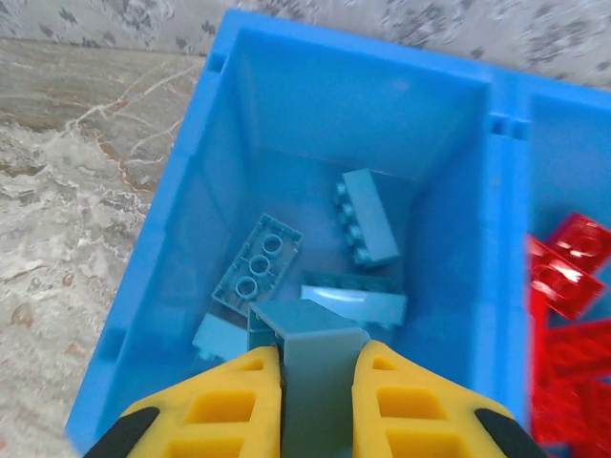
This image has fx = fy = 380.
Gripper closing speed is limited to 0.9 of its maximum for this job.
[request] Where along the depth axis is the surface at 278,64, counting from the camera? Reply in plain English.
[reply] From where the picture was taken, the surface at 278,64 is about 20.7 cm away.
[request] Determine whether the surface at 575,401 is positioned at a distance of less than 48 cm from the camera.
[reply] yes
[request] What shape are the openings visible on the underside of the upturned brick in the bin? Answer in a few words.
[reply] Round, like circles
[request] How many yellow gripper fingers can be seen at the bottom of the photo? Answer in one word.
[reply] Two
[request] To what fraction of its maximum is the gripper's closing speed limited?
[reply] The gripper's closing speed is limited to 0.9 of its maximum.
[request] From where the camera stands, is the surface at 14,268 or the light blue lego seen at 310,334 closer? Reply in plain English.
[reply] Between the surface at 14,268 and the light blue lego seen at 310,334, the one closer to the camera is the light blue lego seen at 310,334.
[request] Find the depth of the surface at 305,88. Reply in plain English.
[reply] The surface at 305,88 is at a depth of 22.0 cm.
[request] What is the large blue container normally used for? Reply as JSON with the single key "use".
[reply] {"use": "storing and sorting small items"}
